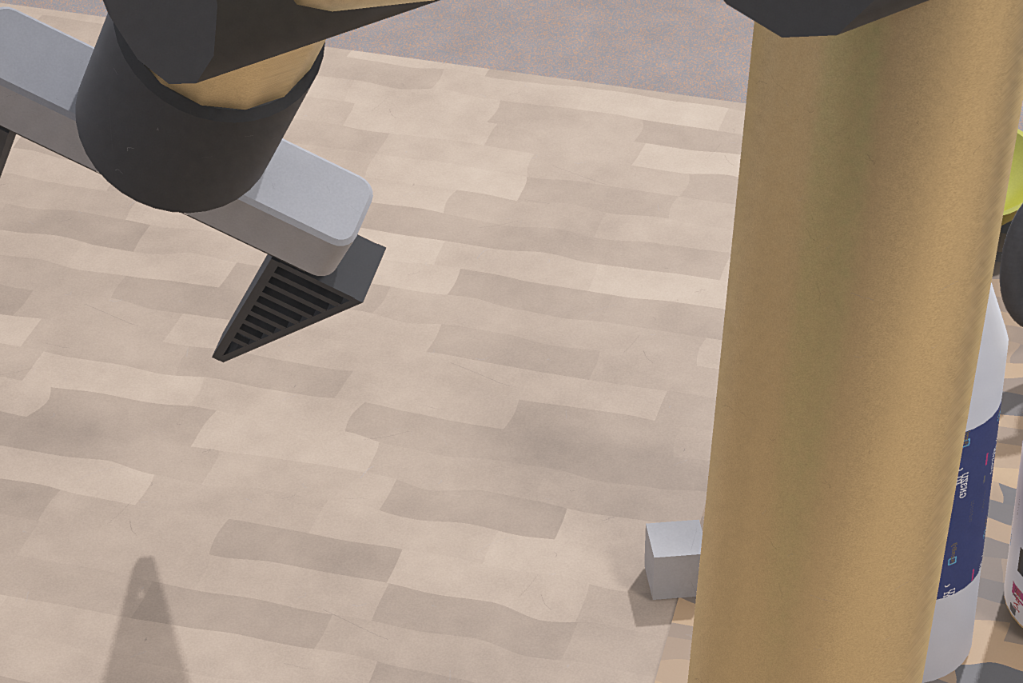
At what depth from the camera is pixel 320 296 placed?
999 millimetres

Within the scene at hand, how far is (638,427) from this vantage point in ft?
3.813

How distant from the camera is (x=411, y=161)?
134.0cm

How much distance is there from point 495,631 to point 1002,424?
0.250 m

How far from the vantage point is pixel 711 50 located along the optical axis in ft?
9.770

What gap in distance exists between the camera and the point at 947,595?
39.66 inches

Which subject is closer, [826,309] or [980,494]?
[826,309]

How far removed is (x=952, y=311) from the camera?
2.123 ft

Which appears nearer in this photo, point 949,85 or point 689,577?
point 949,85

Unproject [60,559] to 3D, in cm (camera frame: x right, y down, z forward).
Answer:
(-17.8, 8.6, 109.1)

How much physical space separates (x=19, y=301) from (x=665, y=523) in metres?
0.339

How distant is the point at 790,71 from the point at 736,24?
95.97 inches

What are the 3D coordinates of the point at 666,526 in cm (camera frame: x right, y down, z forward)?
(6.0, 7.2, 107.2)

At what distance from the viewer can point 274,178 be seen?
95.7 cm

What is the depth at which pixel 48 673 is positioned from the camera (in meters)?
1.036

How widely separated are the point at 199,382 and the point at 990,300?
1.256 feet

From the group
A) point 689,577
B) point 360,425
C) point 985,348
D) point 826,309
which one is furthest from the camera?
point 360,425

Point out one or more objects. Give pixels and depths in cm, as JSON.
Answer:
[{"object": "block", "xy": [673, 558], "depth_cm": 105.8}]
